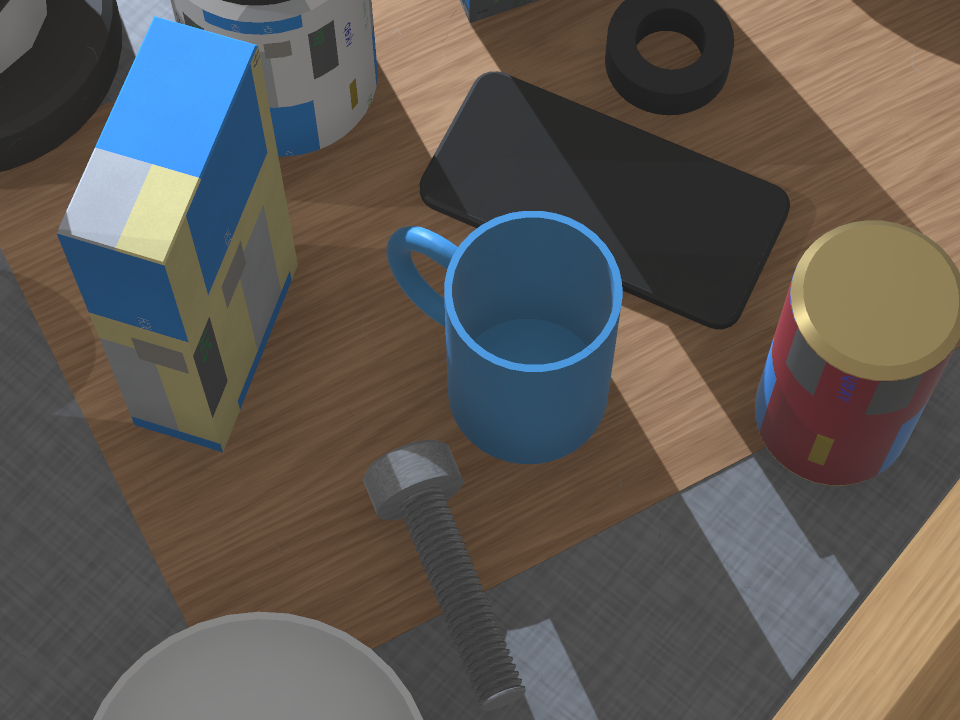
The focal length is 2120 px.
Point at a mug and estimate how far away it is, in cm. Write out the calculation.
Pixel: (522, 317)
Endpoints: (447, 357), (621, 283)
Size in pixels = √((621 - 447)² + (357 - 283)²) = 189 px
Actual size ≈ 7.5 cm
Depth = focal length × actual size / size in pixels = 2120 × 7.5 / 189 = 84.1 cm
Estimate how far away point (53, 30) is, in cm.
93.7
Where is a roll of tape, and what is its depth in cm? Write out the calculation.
Pixel: (662, 82)
Endpoints: (605, 57), (731, 57)
Size in pixels = 731 - 605 = 126 px
Actual size ≈ 5.6 cm
Depth = focal length × actual size / size in pixels = 2120 × 5.6 / 126 = 94.2 cm
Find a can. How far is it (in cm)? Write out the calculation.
Pixel: (857, 351)
Endpoints: (777, 328), (938, 379)
Size in pixels = √((938 - 777)² + (379 - 328)²) = 169 px
Actual size ≈ 6.3 cm
Depth = focal length × actual size / size in pixels = 2120 × 6.3 / 169 = 79.0 cm
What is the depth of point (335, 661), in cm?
84.1
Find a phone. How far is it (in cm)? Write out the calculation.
Pixel: (616, 186)
Endpoints: (447, 130), (764, 265)
Size in pixels = √((764 - 447)² + (265 - 130)²) = 345 px
Actual size ≈ 15.3 cm
Depth = focal length × actual size / size in pixels = 2120 × 15.3 / 345 = 94.0 cm
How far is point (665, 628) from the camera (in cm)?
86.7
